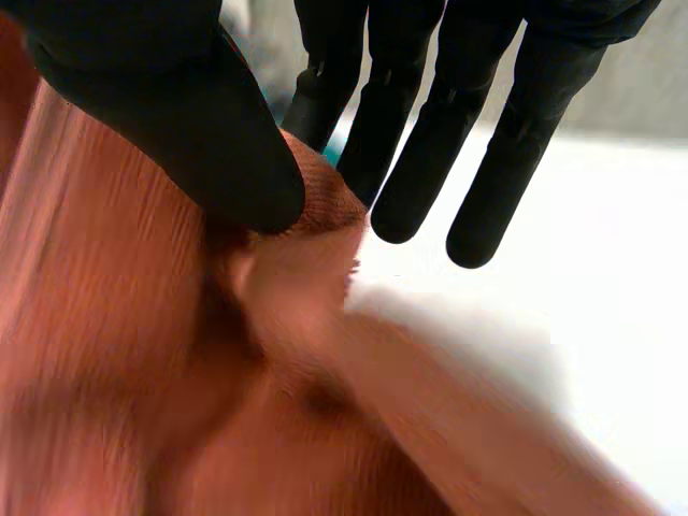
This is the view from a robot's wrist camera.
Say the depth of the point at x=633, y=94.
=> The depth is 53.5 cm.
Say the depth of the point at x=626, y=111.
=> The depth is 54.7 cm.
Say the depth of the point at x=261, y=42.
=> The depth is 83.0 cm.
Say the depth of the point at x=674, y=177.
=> The depth is 37.7 cm.
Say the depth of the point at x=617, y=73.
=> The depth is 53.7 cm.
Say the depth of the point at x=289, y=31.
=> The depth is 78.5 cm.
